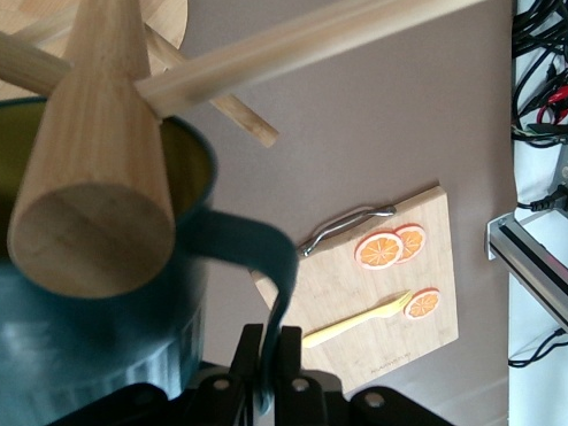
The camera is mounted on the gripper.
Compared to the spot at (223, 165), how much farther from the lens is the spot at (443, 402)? 19 inches
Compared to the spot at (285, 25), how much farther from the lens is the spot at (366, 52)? 12 inches
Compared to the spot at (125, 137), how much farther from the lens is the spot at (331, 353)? 21 inches
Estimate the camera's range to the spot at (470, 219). 22 inches
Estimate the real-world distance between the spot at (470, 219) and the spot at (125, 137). 22 inches
